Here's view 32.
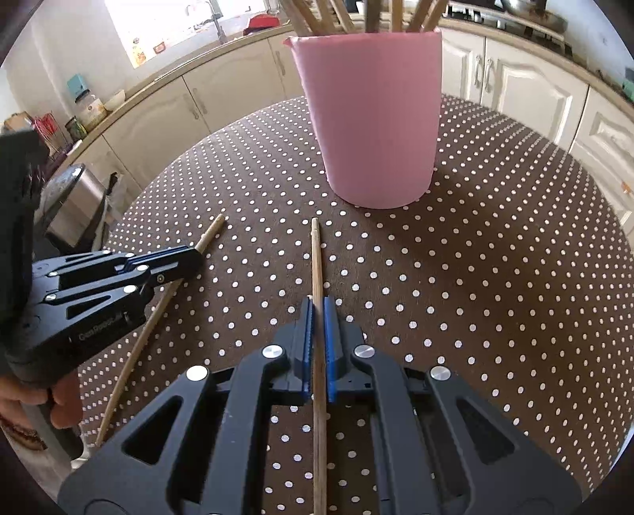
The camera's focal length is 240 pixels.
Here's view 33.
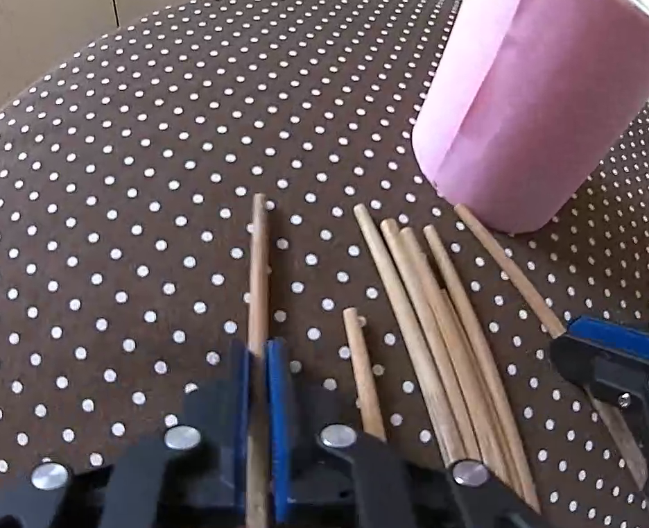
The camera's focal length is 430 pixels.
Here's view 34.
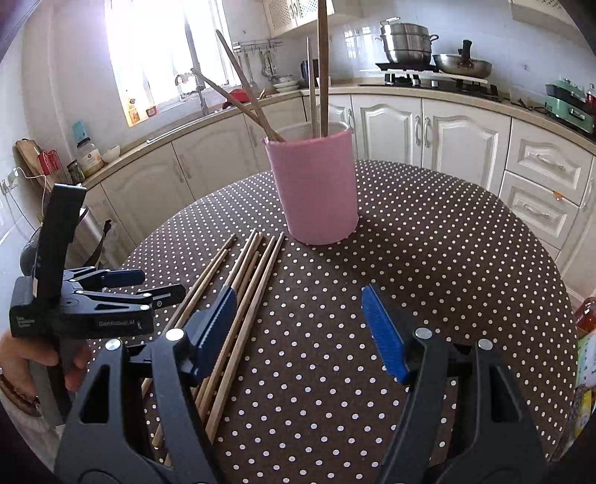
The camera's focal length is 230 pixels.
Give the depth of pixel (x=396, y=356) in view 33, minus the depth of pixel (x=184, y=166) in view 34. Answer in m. -0.947 m
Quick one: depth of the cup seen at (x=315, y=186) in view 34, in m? Roughly 0.207 m
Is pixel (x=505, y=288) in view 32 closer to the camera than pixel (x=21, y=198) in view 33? Yes
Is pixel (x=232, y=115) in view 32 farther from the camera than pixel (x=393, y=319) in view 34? Yes
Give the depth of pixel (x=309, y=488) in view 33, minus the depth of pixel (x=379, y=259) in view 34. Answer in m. -0.147 m
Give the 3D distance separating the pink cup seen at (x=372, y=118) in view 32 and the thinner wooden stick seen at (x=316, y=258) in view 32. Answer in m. Roughly 0.087 m
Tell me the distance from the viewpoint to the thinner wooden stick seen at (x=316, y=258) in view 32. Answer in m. Roughly 0.150 m
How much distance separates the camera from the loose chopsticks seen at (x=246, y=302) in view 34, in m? Roughly 0.198 m
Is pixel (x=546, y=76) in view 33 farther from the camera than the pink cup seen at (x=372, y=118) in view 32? Yes
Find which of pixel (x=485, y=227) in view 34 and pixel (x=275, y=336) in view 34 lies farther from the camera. Pixel (x=485, y=227) in view 34
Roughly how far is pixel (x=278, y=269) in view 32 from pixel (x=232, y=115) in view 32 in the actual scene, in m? Roughly 1.201 m
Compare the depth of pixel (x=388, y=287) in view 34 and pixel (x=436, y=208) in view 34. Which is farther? Pixel (x=436, y=208) in view 34
